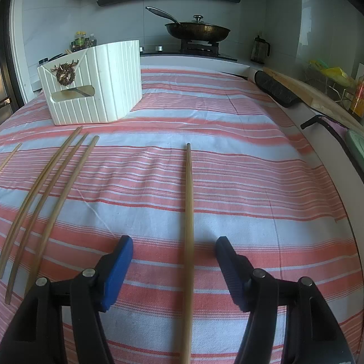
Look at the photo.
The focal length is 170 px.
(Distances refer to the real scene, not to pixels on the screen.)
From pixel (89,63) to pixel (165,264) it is 25.2 cm.
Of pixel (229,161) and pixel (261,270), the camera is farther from pixel (229,161).
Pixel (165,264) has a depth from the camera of 10.9 cm.
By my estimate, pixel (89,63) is 16.6 cm from the camera.
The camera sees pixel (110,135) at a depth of 21.2 cm.
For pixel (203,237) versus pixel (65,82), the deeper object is pixel (65,82).
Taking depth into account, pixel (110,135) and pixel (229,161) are 15.5 cm apart.
